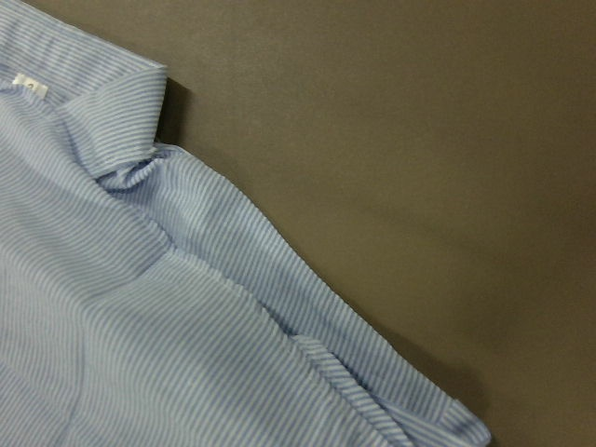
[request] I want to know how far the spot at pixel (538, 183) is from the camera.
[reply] 17.2 cm.
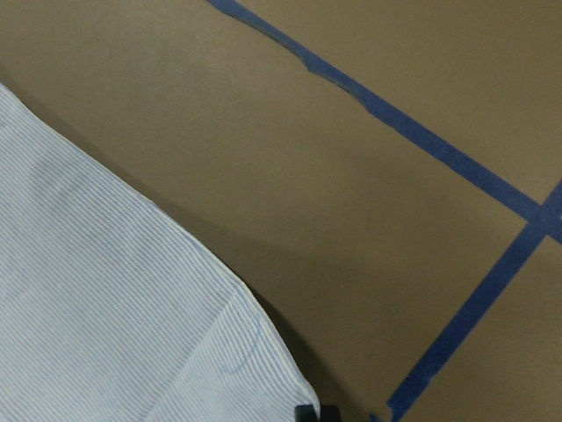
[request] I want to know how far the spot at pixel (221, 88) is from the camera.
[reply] 23.7 cm.
